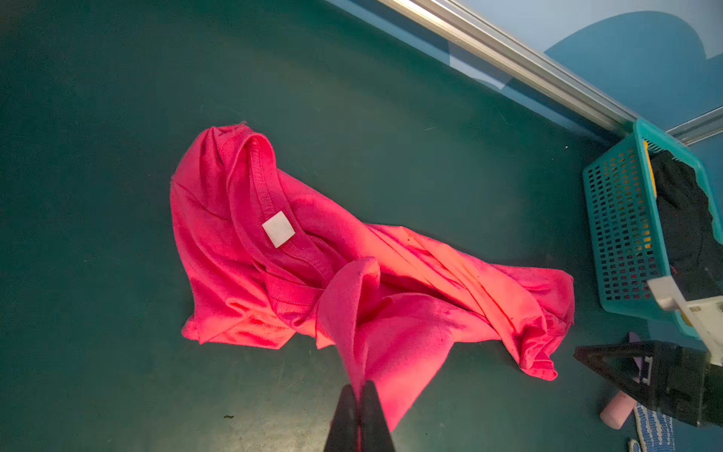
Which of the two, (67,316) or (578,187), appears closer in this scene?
(67,316)

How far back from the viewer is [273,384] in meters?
0.247

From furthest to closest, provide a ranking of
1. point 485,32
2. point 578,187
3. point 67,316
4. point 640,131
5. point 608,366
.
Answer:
1. point 578,187
2. point 640,131
3. point 485,32
4. point 608,366
5. point 67,316

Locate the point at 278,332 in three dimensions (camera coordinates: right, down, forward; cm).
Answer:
(-7.7, 8.0, 24.9)

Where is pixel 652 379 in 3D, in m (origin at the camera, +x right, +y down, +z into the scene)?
(0.299, 0.126, 0.254)

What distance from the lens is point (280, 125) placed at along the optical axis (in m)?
0.297

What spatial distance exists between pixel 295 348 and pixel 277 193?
150 mm

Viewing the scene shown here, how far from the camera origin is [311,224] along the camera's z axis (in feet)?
0.894

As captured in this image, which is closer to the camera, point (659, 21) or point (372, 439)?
point (372, 439)

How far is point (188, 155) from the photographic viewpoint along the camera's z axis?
236 mm

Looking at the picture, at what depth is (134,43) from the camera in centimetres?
25.6

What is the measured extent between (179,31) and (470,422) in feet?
1.794

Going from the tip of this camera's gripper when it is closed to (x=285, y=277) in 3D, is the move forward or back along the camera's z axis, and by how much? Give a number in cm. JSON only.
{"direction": "forward", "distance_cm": 15.2}

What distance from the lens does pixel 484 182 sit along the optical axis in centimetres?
41.2

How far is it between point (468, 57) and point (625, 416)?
59.8 cm

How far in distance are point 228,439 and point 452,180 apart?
39.7cm

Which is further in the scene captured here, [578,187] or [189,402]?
[578,187]

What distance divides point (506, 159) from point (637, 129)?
0.729 ft

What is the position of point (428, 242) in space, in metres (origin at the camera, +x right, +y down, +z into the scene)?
(0.091, -0.002, 0.319)

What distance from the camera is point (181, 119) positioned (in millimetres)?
259

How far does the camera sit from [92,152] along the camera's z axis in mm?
227

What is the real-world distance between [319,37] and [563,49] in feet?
1.273

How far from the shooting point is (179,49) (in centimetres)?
27.1

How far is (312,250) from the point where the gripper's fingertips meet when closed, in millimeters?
178

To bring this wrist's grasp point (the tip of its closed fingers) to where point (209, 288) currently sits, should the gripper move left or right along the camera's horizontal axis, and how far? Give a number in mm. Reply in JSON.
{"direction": "left", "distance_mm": 130}

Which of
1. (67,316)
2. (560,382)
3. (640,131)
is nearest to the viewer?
(67,316)

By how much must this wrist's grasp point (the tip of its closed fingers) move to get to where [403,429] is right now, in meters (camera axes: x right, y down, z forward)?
(0.054, 0.146, 0.195)
